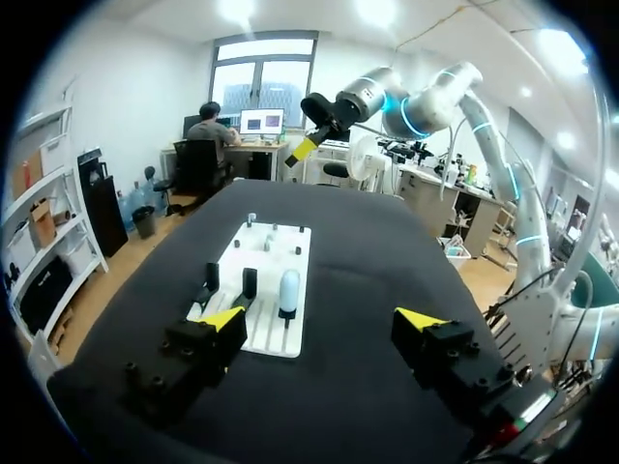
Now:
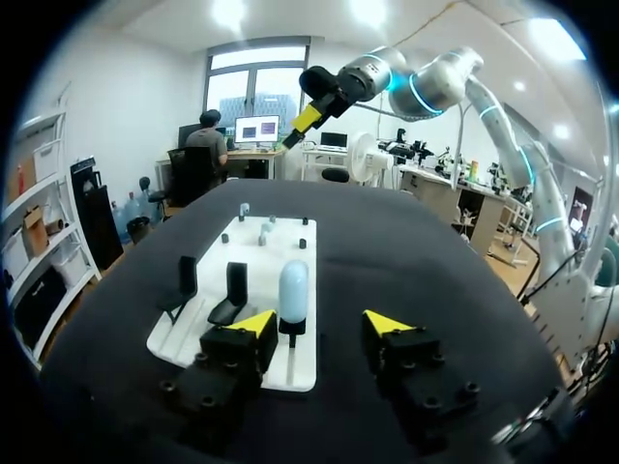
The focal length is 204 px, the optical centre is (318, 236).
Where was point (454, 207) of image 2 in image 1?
[449, 208]
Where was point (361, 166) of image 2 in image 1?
[360, 166]
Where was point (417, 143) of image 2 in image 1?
[417, 144]
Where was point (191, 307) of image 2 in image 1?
[215, 300]
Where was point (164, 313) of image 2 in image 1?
[195, 304]
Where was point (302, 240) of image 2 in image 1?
[298, 247]
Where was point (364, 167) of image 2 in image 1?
[363, 167]
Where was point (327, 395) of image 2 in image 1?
[307, 361]
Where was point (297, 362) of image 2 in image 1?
[289, 338]
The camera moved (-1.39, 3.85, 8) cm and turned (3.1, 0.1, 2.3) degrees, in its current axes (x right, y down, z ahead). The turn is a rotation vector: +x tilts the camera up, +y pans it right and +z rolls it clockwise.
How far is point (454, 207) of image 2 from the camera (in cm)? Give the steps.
Match in image 1: (449, 208)
Lens distortion: too large to triangulate
Estimated depth ~ 136.2 cm
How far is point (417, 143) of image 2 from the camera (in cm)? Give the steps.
Match in image 1: (417, 144)
Lens distortion: too large to triangulate
Estimated depth ~ 150.9 cm
